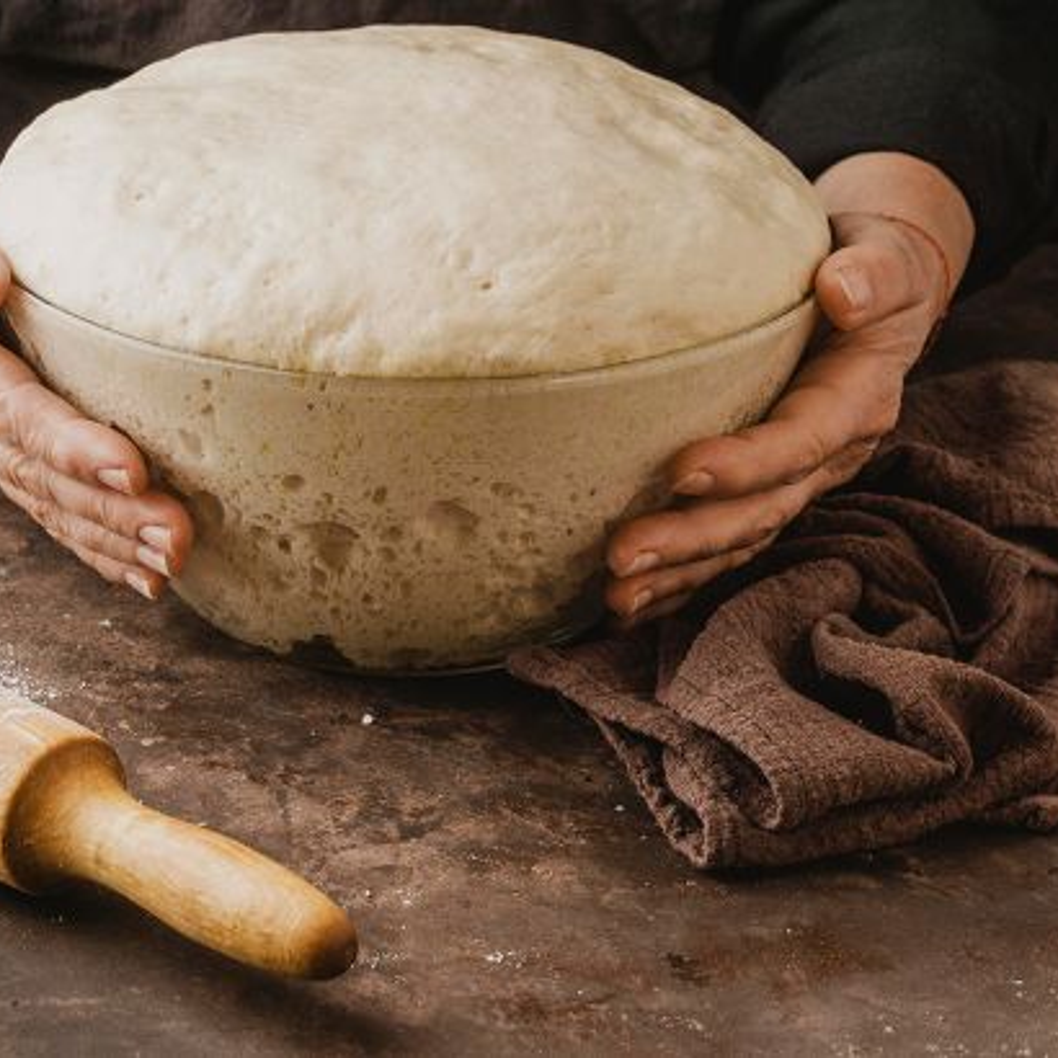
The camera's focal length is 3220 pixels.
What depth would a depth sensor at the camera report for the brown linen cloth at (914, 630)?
1.029 m
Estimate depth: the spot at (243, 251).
0.958 m
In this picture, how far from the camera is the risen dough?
0.964 m
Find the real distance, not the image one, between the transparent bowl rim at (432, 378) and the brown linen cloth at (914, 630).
0.195 m
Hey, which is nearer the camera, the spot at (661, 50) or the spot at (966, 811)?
the spot at (966, 811)
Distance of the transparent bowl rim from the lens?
0.940 m
